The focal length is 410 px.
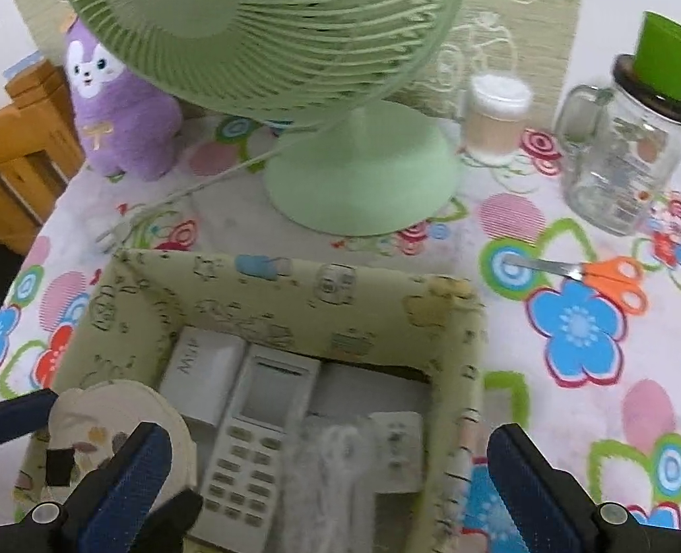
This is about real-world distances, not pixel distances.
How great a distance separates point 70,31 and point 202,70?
28.1 cm

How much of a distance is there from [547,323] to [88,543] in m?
0.283

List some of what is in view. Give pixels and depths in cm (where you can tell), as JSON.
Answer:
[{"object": "small white card", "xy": [398, 444], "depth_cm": 17.7}, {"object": "glass jar", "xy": [629, 154]}, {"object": "flowered cloth", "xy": [583, 325], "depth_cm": 25.5}, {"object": "remote", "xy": [259, 444], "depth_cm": 20.5}]

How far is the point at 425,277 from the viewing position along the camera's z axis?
0.559ft

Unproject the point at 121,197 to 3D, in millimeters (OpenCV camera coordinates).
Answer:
(-232, -89, 384)

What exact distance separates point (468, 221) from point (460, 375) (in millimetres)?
189

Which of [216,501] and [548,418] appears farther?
[548,418]

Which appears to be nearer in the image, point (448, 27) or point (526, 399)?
point (448, 27)

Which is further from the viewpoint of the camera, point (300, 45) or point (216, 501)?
point (216, 501)

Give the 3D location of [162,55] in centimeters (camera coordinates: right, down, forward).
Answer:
(-8.8, -11.5, 17.1)

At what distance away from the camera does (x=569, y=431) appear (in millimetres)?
216

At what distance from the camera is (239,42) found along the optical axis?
155 mm

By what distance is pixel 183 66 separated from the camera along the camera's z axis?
176mm

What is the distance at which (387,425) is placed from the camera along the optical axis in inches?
7.12

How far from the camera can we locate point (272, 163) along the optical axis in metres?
0.360

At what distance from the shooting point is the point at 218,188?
367 mm

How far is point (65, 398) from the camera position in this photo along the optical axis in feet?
0.489

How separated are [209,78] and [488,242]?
229 millimetres
